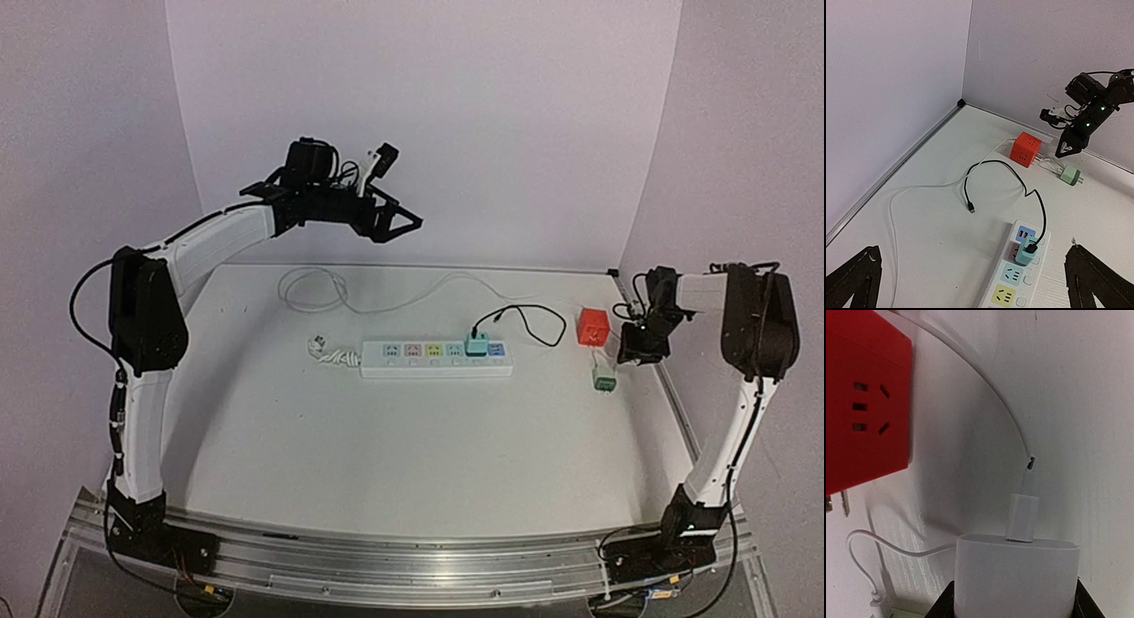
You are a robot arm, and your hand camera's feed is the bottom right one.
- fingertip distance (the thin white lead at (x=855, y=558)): 0.09 metres
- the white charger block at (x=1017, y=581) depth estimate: 0.07 metres
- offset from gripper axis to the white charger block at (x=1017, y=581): 0.00 metres right, 0.03 metres up
